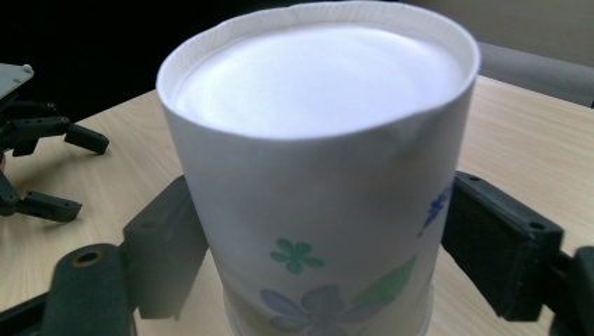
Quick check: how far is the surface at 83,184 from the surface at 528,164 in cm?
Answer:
44.1
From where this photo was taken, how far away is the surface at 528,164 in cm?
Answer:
27.3
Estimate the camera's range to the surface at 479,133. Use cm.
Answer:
31.0
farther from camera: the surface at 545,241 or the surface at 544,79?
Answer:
surface at 544,79
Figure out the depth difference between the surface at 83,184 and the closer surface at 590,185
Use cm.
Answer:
7.4
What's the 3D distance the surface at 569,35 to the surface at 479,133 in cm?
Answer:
123.5
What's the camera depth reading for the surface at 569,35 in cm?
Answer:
111.5
